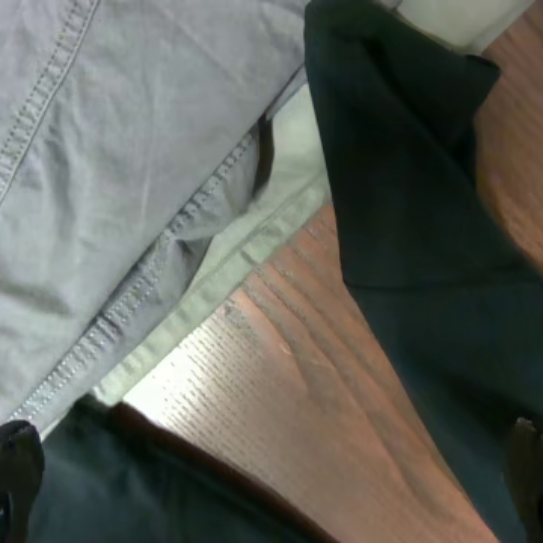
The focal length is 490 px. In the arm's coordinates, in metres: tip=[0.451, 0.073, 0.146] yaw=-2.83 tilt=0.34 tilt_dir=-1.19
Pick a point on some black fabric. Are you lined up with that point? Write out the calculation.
Black fabric: pixel (500, 355)
Going straight down, the gripper lands at: (279, 303)
Gap right in the image ≈ 0.112 m
Gap up in the image ≈ -0.024 m
Image right, in the arm's axes = (cos(yaw), sin(yaw)) = (cos(-2.83), sin(-2.83)) = (-0.952, -0.307)
Image up, in the arm's axes = (-sin(yaw), cos(yaw)) = (0.307, -0.952)
Move = gap right * image right + gap up * image up = 0.112 * (-0.952, -0.307) + (-0.024) * (0.307, -0.952) = (-0.114, -0.012) m
Target = tip + move = (0.451, 0.073) + (-0.114, -0.012) = (0.337, 0.061) m
Length of the move = sqrt((-0.114)^2 + (-0.012)^2) = 0.115 m
Lined up (within 0.02 m)? 0.115 >= 0.02, so no
